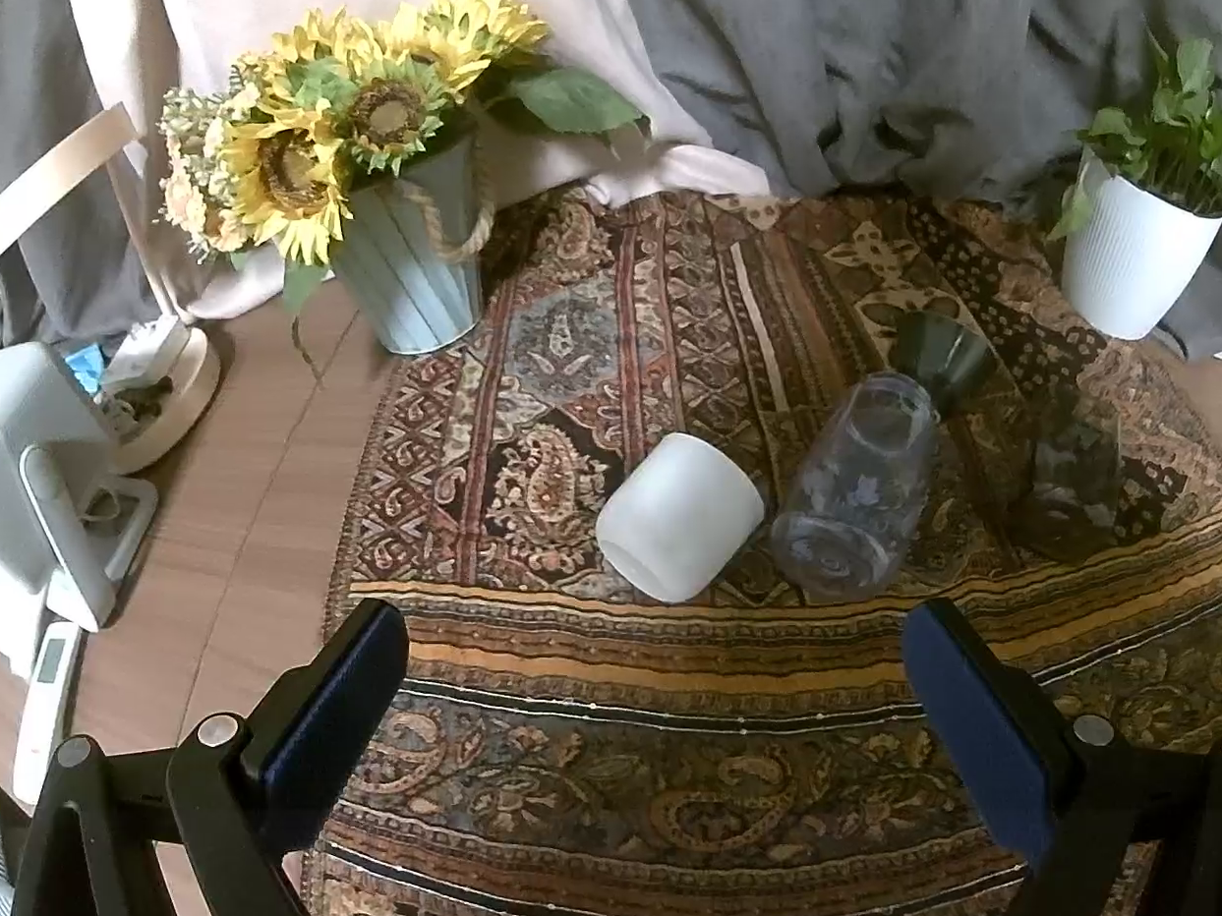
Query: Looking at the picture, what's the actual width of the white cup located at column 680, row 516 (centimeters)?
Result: Roughly 6.4 cm
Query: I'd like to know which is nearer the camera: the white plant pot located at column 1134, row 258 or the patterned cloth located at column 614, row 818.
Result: The patterned cloth
